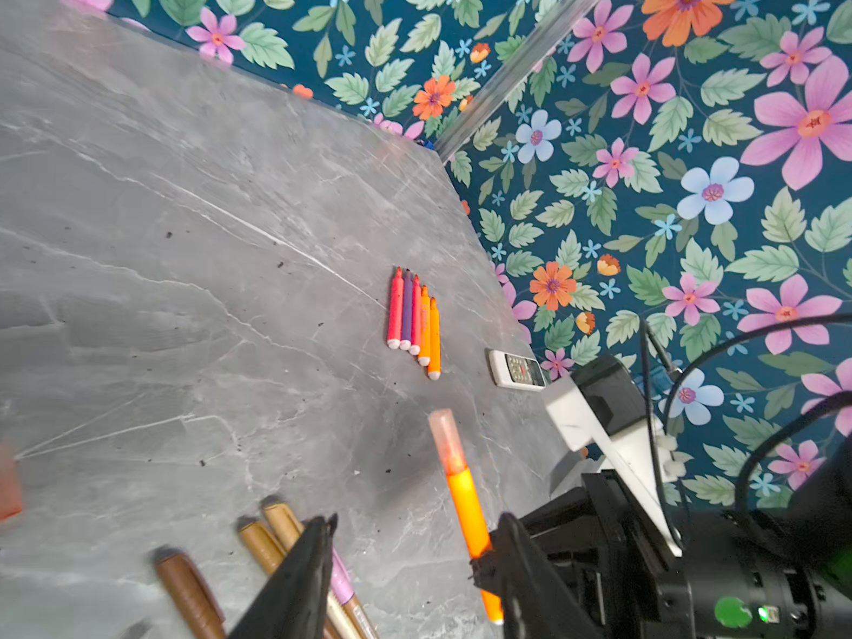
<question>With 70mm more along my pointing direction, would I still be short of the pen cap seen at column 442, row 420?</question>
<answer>yes</answer>
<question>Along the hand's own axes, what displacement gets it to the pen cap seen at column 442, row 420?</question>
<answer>14mm to the right, 59mm down, 110mm forward</answer>
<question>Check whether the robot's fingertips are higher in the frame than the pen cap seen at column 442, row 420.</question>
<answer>no</answer>
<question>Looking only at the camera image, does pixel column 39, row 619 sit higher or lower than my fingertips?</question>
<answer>lower</answer>
